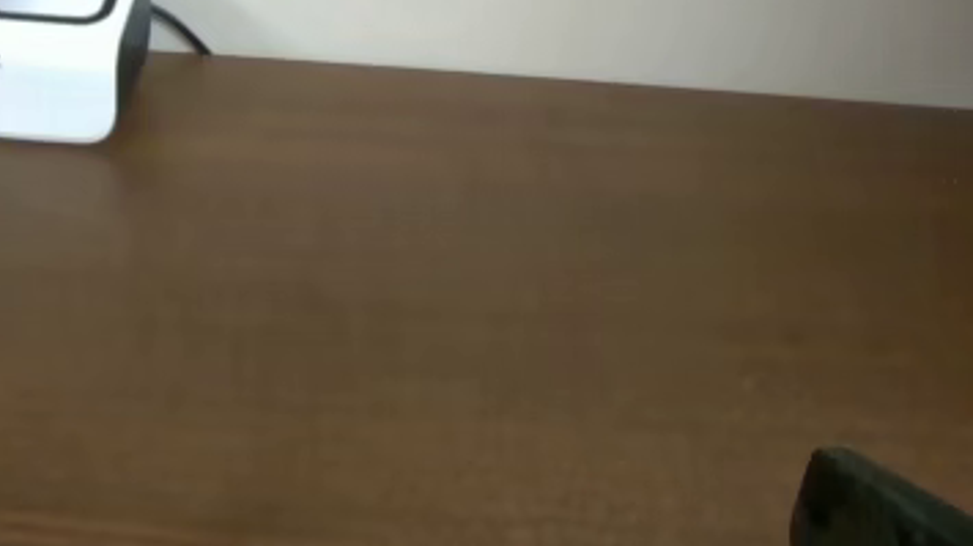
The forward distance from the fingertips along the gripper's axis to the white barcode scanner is 0.406 metres.
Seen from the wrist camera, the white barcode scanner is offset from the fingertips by 0.172 metres to the left.
